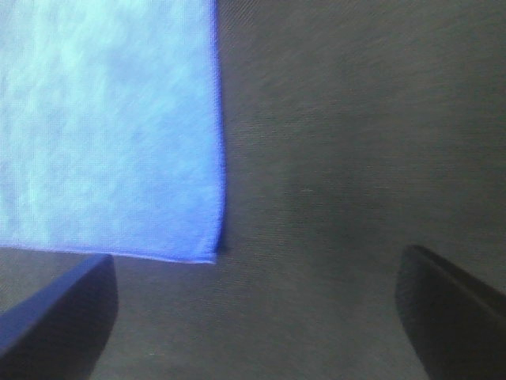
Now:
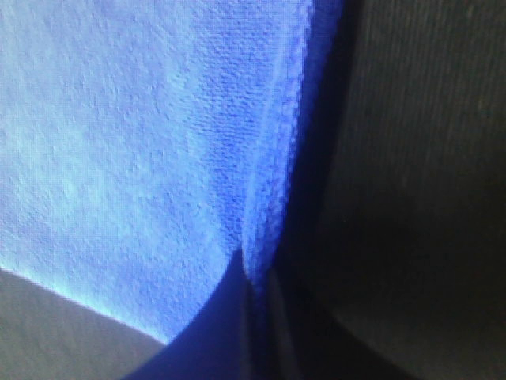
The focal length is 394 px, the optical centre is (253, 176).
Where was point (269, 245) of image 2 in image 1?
moved
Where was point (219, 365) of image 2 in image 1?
on the gripper
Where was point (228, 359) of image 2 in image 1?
on the gripper
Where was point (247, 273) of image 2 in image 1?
on the gripper
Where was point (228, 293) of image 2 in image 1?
on the gripper
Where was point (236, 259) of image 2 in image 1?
on the gripper
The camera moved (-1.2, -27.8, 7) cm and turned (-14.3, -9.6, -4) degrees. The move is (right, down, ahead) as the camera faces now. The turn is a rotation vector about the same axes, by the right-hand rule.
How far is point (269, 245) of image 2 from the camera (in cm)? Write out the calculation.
In image 1: it moved, so can't triangulate
Depth ≈ 11.0 cm
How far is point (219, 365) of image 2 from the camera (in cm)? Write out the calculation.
In image 1: it moves with the camera, so can't triangulate
Depth ≈ 6.4 cm
